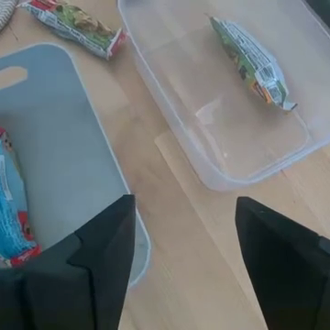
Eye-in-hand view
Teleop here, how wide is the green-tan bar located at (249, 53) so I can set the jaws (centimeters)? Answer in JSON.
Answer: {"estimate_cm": 3.2}
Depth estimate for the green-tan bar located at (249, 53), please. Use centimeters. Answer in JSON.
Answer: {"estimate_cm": 29.1}
